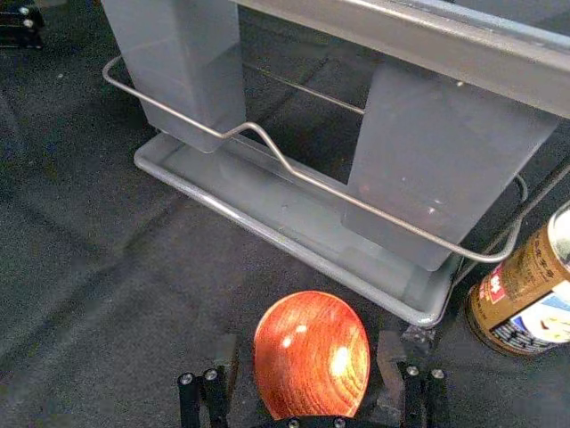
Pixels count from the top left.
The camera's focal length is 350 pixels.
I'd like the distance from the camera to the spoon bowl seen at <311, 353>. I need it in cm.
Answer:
18.2
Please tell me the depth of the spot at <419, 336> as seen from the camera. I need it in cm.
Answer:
20.4
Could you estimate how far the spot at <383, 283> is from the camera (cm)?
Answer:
21.7
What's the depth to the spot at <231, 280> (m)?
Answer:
0.225
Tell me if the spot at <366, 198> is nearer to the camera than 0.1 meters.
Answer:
No
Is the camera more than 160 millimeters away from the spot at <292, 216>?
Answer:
Yes
